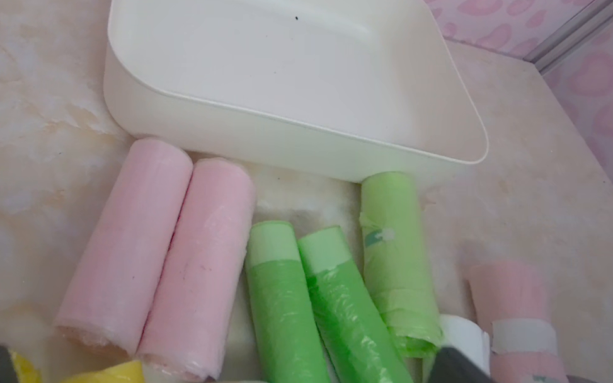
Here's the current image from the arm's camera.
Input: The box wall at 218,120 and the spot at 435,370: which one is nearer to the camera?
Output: the spot at 435,370
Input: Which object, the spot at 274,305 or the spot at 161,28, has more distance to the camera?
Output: the spot at 161,28
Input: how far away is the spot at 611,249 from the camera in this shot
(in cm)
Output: 60.7 cm
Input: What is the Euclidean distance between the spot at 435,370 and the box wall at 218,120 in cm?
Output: 23.8 cm
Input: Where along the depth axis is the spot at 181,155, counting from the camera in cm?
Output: 29.2 cm
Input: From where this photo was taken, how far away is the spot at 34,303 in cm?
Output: 24.2 cm
